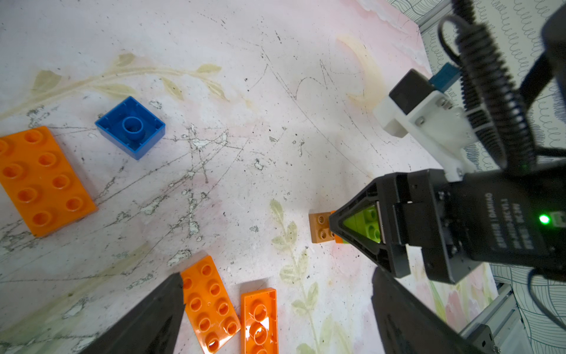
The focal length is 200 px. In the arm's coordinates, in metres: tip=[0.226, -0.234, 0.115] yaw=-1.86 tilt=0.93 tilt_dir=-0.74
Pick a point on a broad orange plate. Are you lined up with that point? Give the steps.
Broad orange plate: pixel (43, 180)
Spot straight below the gripper: (222, 266)
Offset right in the picture ~ -0.124 m
Offset up in the picture ~ 0.054 m
Picture right, in the arm's axes = (cos(yaw), sin(yaw)) = (cos(-1.86), sin(-1.86)) = (-0.285, -0.958)
Picture up, in the arm's axes = (-sin(yaw), cos(yaw)) = (0.958, -0.285)
Move = offset right * picture right + offset up * picture up = -0.124 * (-0.285, -0.958) + 0.054 * (0.958, -0.285) = (0.087, 0.103) m
Target = tip + move = (0.226, -0.234) + (0.087, 0.103) = (0.313, -0.131) m
Distance to move = sqrt(0.087**2 + 0.103**2) = 0.135 m
Lined up (within 0.02 m)? 0.135 >= 0.02, so no
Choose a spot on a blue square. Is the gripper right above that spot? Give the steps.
Blue square: pixel (131, 125)
Spot straight below the gripper: (222, 266)
Offset right in the picture ~ -0.086 m
Offset up in the picture ~ 0.100 m
Picture right, in the arm's axes = (cos(yaw), sin(yaw)) = (cos(-1.86), sin(-1.86)) = (-0.285, -0.958)
Picture up, in the arm's axes = (-sin(yaw), cos(yaw)) = (0.958, -0.285)
Move = offset right * picture right + offset up * picture up = -0.086 * (-0.285, -0.958) + 0.100 * (0.958, -0.285) = (0.120, 0.054) m
Target = tip + move = (0.226, -0.234) + (0.120, 0.054) = (0.346, -0.180) m
Distance to move = sqrt(0.120**2 + 0.054**2) = 0.132 m
Lined up (within 0.02 m)? 0.132 >= 0.02, so no
